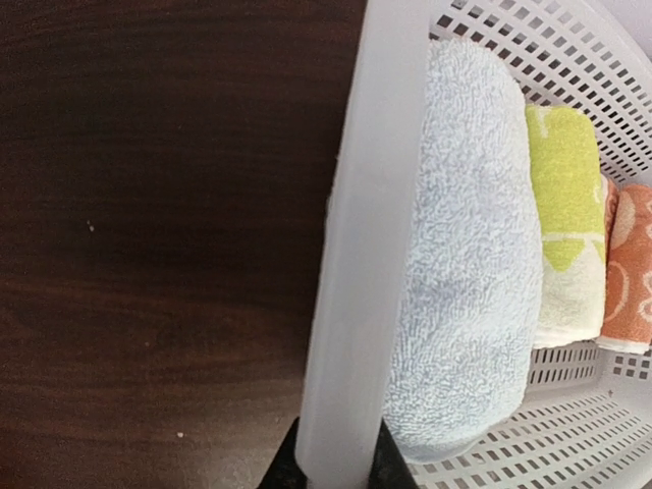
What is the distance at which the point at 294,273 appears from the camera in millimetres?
165

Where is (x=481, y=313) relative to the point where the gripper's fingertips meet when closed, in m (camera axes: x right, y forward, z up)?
(0.049, 0.016, 0.033)

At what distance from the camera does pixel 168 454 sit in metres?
0.140

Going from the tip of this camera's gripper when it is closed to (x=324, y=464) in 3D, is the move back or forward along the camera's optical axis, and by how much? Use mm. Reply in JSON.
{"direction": "back", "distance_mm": 34}

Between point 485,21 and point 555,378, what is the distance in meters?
0.251

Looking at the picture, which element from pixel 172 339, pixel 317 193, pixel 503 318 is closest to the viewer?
pixel 503 318

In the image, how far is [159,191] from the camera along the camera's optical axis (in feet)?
0.476

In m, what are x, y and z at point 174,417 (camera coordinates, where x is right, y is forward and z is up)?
(-0.079, 0.143, -0.080)

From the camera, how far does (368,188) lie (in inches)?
2.49

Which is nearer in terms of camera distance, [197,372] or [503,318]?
[503,318]

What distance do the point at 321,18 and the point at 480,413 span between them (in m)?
0.218

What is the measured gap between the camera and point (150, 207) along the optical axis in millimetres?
144

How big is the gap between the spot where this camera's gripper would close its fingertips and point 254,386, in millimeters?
76

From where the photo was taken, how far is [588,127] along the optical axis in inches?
5.89

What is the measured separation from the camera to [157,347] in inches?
5.61

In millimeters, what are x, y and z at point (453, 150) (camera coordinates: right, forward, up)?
(43, 113, 37)

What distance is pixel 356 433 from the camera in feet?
0.197

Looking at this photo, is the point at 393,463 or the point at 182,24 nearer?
the point at 393,463

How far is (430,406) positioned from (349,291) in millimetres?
66

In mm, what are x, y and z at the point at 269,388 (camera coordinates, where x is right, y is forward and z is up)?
(-32, 159, -66)

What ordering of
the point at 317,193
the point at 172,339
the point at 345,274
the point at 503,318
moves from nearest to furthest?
the point at 345,274, the point at 503,318, the point at 172,339, the point at 317,193

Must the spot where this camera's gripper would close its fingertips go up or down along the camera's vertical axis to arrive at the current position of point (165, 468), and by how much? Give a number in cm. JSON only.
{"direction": "down", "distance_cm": 5.8}

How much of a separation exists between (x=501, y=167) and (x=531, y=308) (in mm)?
55

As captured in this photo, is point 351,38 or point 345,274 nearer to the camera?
point 345,274

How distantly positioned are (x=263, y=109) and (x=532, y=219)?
0.136m

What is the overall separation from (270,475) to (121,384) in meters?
0.116

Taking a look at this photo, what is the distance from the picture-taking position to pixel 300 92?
16.8 cm
